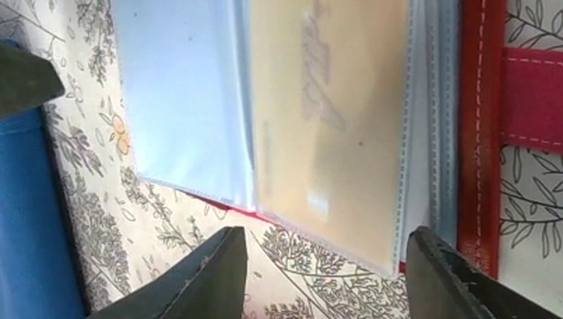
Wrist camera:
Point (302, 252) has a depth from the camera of 7.9 inches.
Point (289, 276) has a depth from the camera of 8.3 inches.
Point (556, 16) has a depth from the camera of 4.7 inches.
